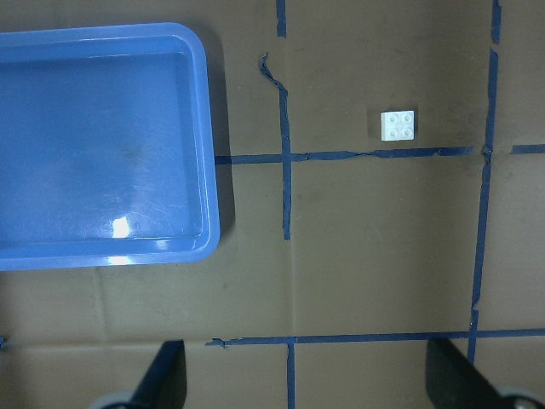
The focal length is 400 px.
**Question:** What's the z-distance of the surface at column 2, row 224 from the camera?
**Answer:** That's 49.1cm.

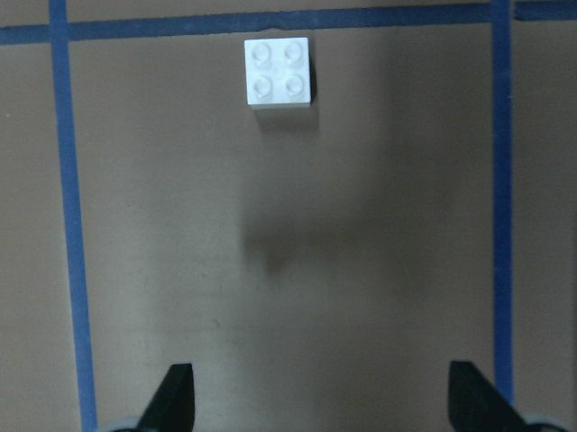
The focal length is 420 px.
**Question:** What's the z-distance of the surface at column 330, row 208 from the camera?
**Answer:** That's 23.0cm.

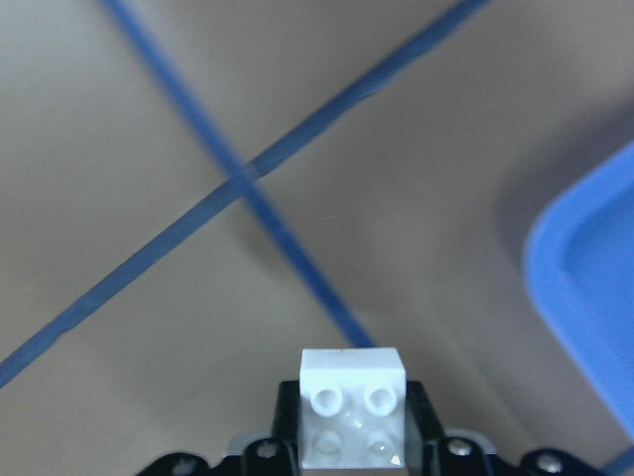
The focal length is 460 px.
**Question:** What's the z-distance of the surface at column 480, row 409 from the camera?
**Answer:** That's 24.0cm.

